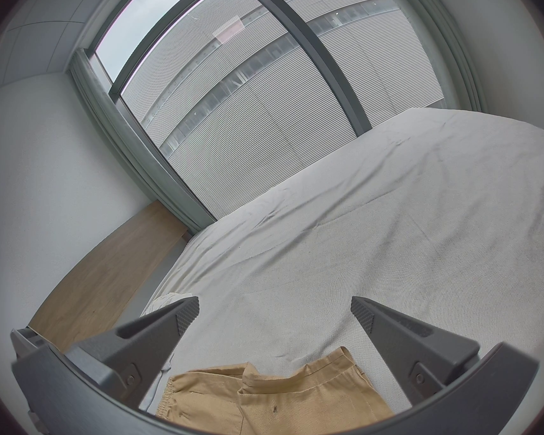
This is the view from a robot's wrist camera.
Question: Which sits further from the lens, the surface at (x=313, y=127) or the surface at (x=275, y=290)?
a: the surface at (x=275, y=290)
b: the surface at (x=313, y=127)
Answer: b

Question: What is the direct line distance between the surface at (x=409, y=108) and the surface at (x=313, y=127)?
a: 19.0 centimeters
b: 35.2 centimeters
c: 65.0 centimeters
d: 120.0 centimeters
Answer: c

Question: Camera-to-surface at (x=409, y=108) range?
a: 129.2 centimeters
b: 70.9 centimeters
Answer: b

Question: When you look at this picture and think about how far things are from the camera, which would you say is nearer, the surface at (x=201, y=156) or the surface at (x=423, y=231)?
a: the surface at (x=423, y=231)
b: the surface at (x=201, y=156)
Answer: a

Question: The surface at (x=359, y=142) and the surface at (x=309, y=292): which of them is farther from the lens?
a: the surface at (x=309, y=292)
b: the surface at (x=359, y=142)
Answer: b

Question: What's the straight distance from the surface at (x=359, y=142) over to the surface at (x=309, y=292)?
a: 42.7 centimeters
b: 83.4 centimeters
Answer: b

